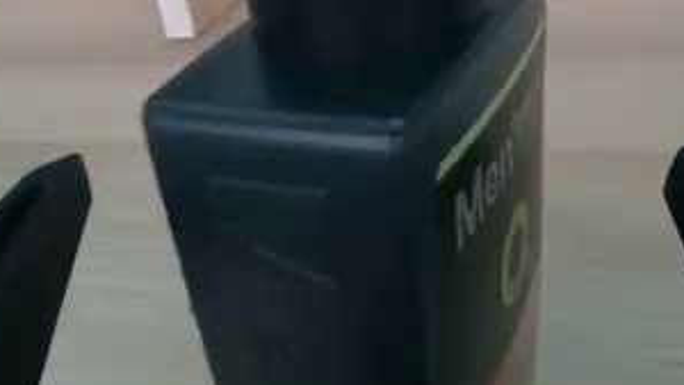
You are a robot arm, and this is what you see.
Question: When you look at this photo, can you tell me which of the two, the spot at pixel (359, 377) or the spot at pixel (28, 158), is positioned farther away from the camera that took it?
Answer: The spot at pixel (28, 158)

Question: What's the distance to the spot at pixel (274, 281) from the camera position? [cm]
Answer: 8.8 cm

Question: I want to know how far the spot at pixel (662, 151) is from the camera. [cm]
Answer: 26.6 cm

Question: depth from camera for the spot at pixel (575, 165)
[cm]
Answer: 26.9 cm

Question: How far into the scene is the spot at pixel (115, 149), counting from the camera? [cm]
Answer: 33.2 cm

